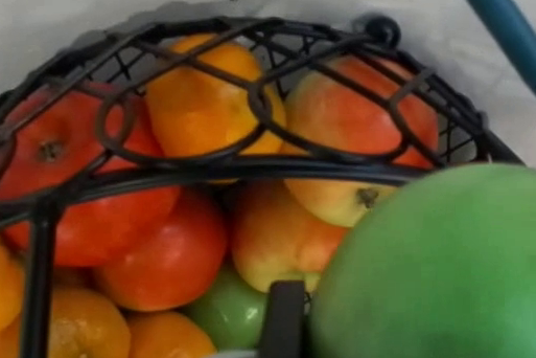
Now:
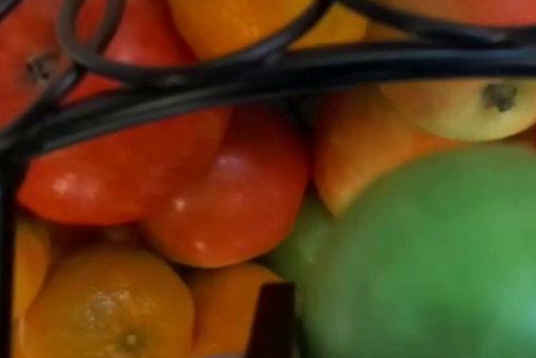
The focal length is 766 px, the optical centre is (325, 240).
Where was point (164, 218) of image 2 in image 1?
[117, 268]
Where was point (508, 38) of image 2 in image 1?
[365, 159]
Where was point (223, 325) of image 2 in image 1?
[150, 355]
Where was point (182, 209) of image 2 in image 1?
[130, 263]
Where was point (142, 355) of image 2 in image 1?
out of view
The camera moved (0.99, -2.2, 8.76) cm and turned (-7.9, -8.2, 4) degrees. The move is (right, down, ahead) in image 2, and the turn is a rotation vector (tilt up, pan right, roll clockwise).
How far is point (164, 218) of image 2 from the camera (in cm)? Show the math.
Same point in image 1: (117, 268)
Lens distortion: small
Without the rotation = (117, 268) rotated by (7.9, 8.2, -4) degrees = (229, 173)
Disparity in x = 229 − 164 = 65 px
Pixels from centre = 229 − 325 = -96 px
Depth = (focal length × move right − pixels from centre × move ahead) / disparity = (766 × 0.99 − (-96) × 8.76) / 65 = (758.34 − (-840.96)) / 65 = 1599.3 / 65 = 24.6 cm
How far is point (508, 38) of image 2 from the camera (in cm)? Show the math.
Same point in image 1: (365, 159)
Lens distortion: small
Without the rotation = (365, 159) rotated by (7.9, 8.2, -4) degrees = (469, 41)
Disparity in x = 469 − 508 = -39 px
Pixels from centre = 469 − 325 = 144 px
Depth = (focal length × move right − pixels from centre × move ahead) / disparity = (766 × 0.99 − 144 × 8.76) / (-39) = (758.34 − 1261.44) / (-39) = -503.1 / (-39) = 12.9 cm
